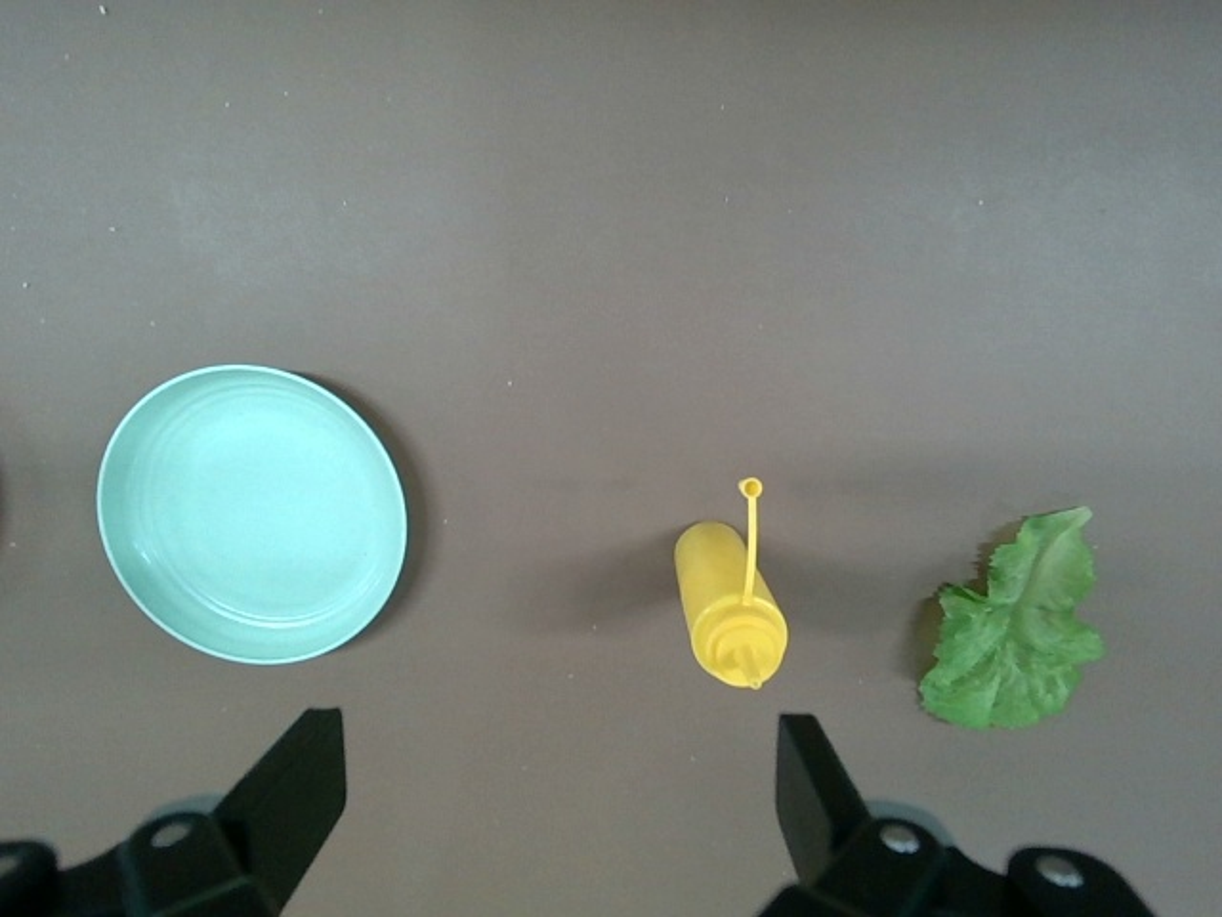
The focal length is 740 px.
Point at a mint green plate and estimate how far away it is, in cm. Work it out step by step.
Position in the image: (252, 511)
Edges: (139, 402), (363, 626)
Size in pixels = √((363 − 139)² + (626 − 402)²) = 317 px
Actual size ≈ 19.8 cm
Distance from the camera = focal length × actual size / size in pixels = 740 × 19.8 / 317 = 46.2 cm
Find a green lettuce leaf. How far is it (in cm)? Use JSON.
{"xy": [1012, 650], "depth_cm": 50.6}
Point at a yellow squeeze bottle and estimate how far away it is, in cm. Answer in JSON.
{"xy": [736, 621], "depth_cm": 35.4}
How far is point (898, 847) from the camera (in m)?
0.101
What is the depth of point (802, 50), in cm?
44.2
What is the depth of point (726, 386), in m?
0.480
